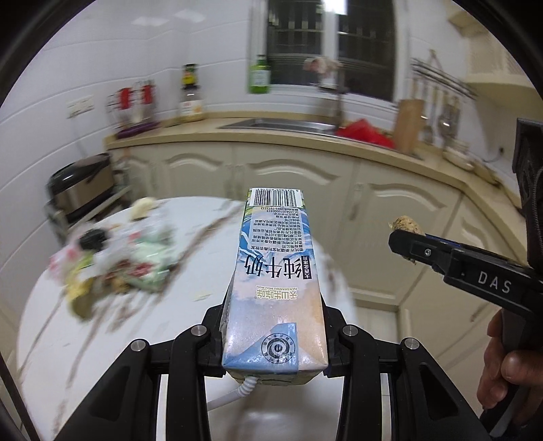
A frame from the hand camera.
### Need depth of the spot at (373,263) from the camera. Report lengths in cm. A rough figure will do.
about 108 centimeters

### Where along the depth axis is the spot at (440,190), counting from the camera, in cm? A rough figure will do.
about 75 centimeters

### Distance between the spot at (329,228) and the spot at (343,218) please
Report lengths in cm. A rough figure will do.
about 9 centimeters

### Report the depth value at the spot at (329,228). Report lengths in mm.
about 1034 millimeters

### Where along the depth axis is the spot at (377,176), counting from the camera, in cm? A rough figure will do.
about 83 centimeters

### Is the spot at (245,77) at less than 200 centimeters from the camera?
yes

